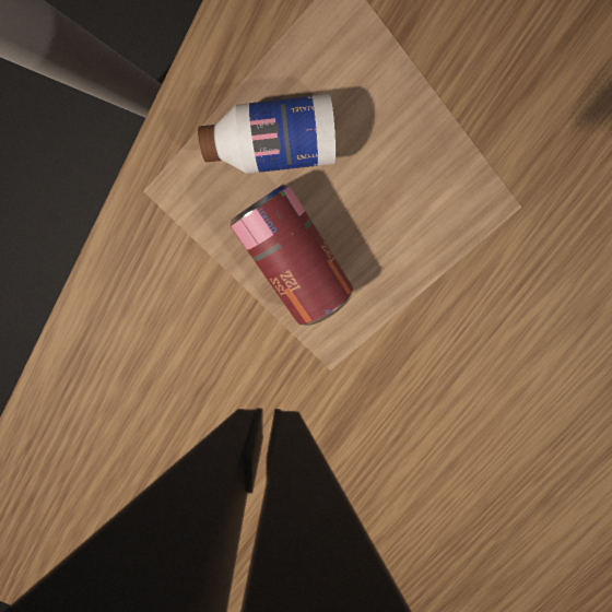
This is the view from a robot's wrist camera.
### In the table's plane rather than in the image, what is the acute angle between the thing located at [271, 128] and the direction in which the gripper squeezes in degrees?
8

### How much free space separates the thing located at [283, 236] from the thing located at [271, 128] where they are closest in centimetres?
1.2

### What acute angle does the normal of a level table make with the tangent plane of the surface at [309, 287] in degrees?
89

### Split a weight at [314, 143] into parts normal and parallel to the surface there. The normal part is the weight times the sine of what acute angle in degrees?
66

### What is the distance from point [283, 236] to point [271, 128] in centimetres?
8.7

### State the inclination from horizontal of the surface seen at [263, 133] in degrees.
0

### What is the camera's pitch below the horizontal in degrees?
72

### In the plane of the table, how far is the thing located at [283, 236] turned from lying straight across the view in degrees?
57

